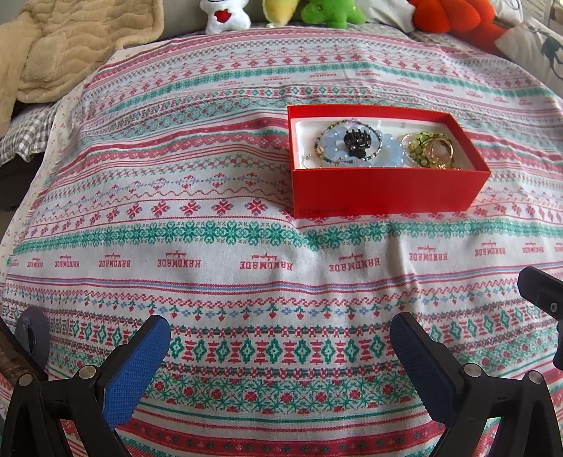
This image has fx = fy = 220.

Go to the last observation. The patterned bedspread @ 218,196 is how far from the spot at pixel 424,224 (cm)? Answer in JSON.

{"estimate_cm": 18.5}

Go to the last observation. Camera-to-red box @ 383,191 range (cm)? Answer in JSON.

{"estimate_cm": 19.8}

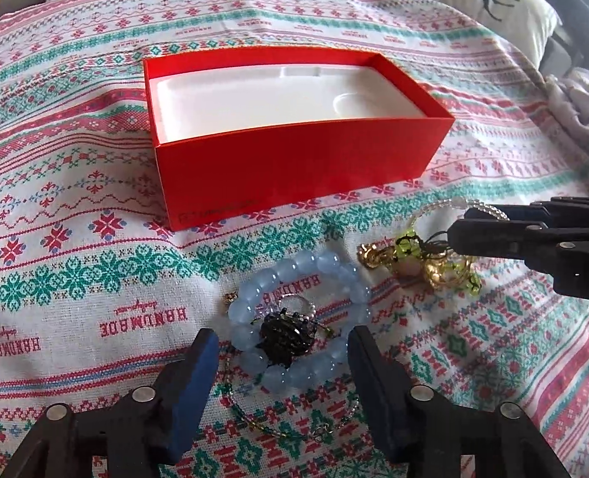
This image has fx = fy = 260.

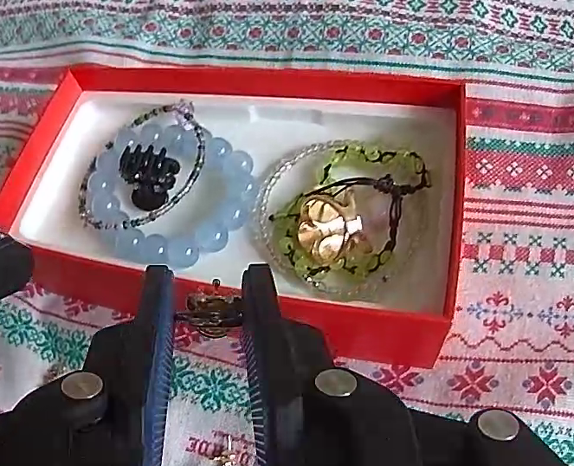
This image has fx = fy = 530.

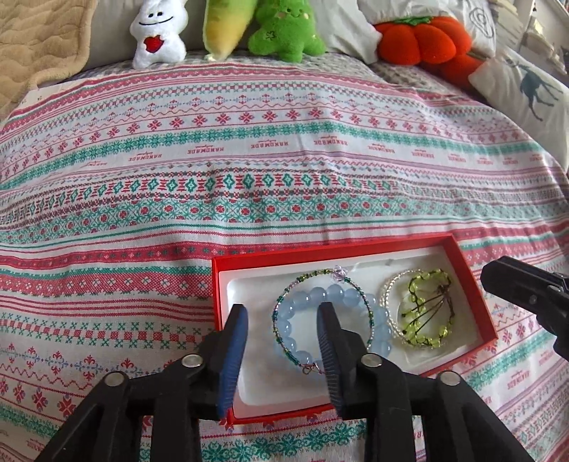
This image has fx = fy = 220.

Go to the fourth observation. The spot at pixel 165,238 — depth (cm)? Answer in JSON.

{"estimate_cm": 19.7}

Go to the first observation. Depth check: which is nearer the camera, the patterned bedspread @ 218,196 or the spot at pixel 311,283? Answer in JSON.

{"estimate": "spot at pixel 311,283"}

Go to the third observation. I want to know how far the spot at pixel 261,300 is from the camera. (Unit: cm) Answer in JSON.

{"estimate_cm": 10.8}

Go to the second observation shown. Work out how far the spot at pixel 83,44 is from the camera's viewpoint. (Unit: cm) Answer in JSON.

{"estimate_cm": 24.0}

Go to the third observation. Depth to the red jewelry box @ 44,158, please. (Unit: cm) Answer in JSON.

{"estimate_cm": 22.5}

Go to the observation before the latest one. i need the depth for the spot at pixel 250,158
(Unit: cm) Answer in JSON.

{"estimate_cm": 20.8}

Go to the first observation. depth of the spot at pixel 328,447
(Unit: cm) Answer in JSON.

{"estimate_cm": 12.3}

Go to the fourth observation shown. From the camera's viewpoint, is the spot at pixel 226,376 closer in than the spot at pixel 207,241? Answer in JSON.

{"estimate": true}

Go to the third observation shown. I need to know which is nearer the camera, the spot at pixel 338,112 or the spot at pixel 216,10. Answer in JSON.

{"estimate": "spot at pixel 338,112"}

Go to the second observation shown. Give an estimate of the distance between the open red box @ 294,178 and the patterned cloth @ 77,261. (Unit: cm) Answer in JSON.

{"estimate_cm": 11.9}

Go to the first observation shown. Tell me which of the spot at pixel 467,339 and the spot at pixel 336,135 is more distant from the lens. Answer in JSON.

{"estimate": "spot at pixel 336,135"}

